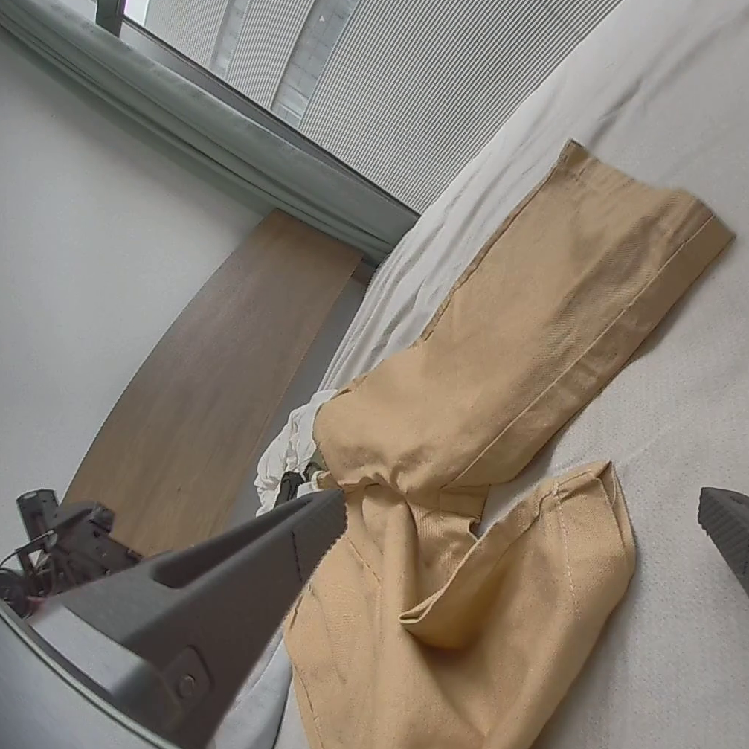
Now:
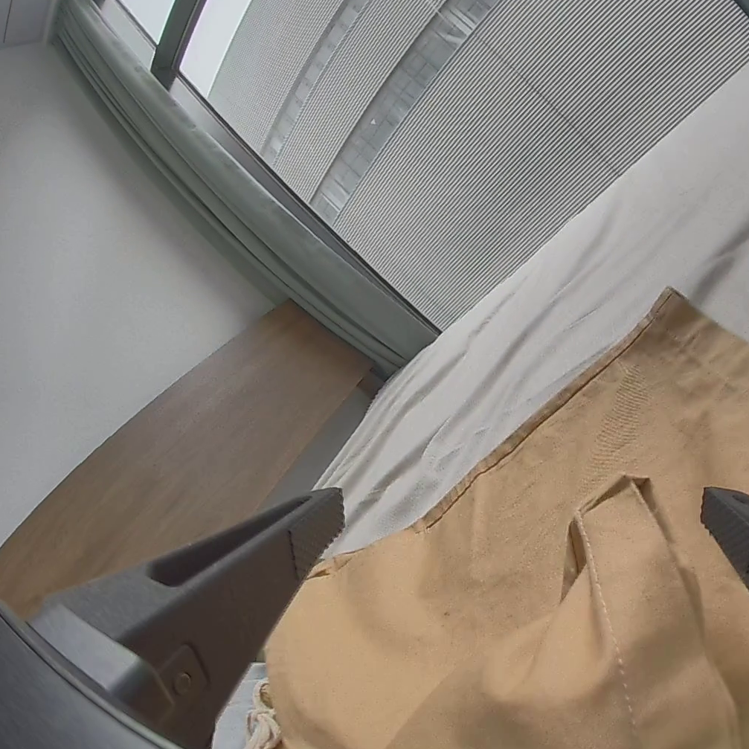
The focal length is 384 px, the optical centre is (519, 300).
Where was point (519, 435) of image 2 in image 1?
[480, 257]
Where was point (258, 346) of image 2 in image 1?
[256, 255]
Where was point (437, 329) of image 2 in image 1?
[416, 213]
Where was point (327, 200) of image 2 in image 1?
[286, 108]
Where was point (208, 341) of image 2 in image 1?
[210, 260]
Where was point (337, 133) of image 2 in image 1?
[294, 41]
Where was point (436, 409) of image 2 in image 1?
[424, 268]
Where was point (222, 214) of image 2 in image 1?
[197, 141]
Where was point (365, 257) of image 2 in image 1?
[340, 155]
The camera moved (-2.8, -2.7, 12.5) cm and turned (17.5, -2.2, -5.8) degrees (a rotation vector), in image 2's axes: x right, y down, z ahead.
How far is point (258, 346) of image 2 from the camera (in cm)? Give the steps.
Match in image 1: (256, 255)
Lens distortion: too large to triangulate
Depth by eye ≈ 106.1 cm
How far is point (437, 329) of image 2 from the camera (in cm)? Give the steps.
Match in image 1: (416, 213)
Lens distortion: small
Without the rotation = (416, 213) rotated by (-17.5, 2.2, 5.8) degrees = (437, 323)
Parallax in y = 323 - 329 = -6 px, too small to triangulate
Depth by eye ≈ 137.1 cm
